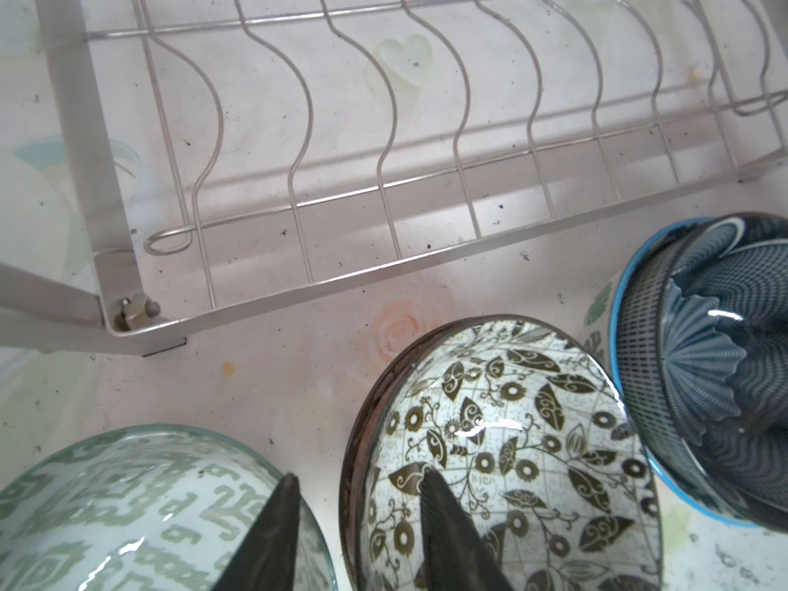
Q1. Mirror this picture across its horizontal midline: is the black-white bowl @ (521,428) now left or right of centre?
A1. Right.

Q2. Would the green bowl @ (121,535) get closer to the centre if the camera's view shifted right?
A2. No.

